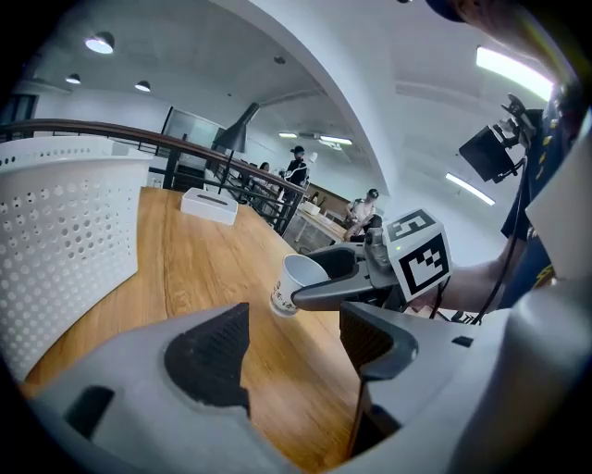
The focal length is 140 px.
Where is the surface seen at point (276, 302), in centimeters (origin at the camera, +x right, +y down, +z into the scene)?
(-2.7, 10.0, 19.6)

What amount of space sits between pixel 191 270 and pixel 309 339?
0.966ft

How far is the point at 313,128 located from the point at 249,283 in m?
5.514

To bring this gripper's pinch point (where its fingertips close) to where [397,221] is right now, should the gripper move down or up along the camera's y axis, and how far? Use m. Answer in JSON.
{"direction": "up", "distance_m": 0.071}

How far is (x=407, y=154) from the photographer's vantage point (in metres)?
2.799

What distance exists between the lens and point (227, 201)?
555 millimetres

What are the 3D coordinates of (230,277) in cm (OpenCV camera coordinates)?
(-15.2, 9.9, 30.9)

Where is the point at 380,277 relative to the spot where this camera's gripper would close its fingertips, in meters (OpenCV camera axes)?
(0.084, -0.009, 0.023)

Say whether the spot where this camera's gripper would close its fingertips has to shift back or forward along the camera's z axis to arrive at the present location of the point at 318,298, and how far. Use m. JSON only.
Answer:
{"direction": "forward", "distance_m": 0.034}

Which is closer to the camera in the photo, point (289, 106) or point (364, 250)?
point (364, 250)

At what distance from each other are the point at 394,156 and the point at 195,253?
3.952 metres

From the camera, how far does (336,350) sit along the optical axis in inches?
9.85

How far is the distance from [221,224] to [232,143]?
31.3 cm

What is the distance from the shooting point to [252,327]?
22.6 centimetres

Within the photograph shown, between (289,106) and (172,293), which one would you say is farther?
(289,106)

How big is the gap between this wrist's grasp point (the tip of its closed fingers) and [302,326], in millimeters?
224

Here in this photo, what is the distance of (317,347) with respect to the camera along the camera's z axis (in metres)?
0.242

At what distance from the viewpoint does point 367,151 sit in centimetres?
205.7

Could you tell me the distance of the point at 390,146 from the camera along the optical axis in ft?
7.413

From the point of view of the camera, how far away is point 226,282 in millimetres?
288

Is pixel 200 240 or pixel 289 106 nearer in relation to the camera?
pixel 200 240

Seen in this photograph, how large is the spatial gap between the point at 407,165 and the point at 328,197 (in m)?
2.723

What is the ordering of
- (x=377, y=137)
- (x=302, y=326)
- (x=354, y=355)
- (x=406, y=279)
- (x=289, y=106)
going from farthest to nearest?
(x=289, y=106) → (x=377, y=137) → (x=302, y=326) → (x=406, y=279) → (x=354, y=355)

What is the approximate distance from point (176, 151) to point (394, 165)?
4.063m

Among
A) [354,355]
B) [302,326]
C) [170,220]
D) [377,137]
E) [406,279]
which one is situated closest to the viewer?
[354,355]

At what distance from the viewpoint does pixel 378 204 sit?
3.922 metres

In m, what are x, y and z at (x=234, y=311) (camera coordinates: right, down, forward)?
(-0.033, 0.042, 0.068)
